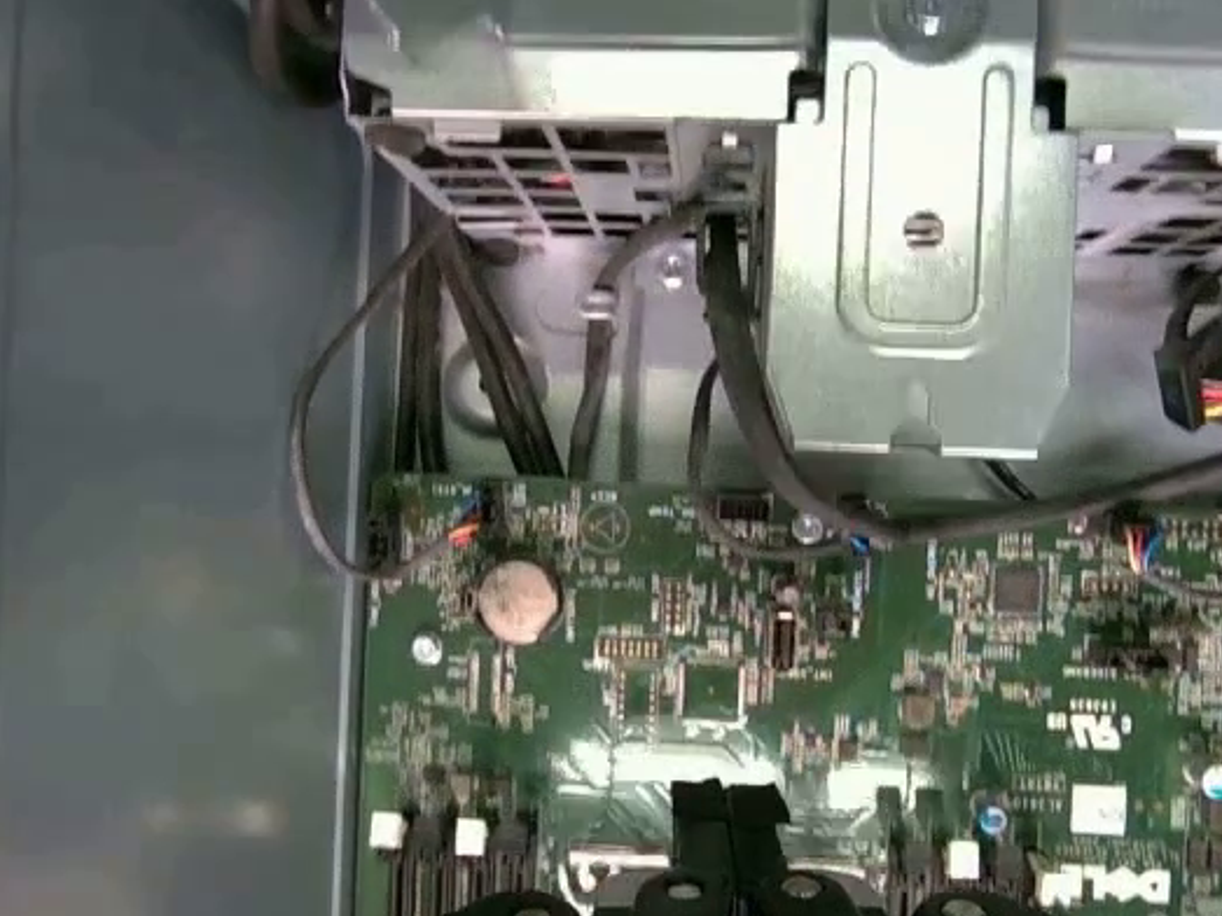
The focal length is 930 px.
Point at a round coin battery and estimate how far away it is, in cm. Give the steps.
Location: (519, 597)
Edge pixels: (491, 632), (544, 569)
Apparent size = sqrt((544 - 491)**2 + (632 - 569)**2) = 82 px
True size ~ 2.0 cm
Depth = focal length * true size / apparent size = 930 * 2.0 / 82 = 22.7 cm
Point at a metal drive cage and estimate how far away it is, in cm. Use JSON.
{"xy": [919, 237], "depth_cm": 14.8}
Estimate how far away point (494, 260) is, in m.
0.249
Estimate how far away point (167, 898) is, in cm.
15.7
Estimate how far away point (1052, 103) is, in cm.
15.1
